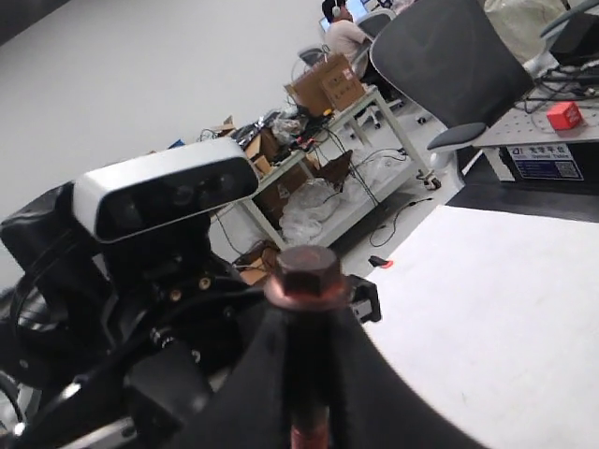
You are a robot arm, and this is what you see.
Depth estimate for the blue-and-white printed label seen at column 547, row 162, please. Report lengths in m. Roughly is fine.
about 0.7 metres
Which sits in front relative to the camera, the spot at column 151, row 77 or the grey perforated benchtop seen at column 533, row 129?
the grey perforated benchtop seen at column 533, row 129
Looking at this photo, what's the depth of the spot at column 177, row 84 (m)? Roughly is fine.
about 3.4 metres
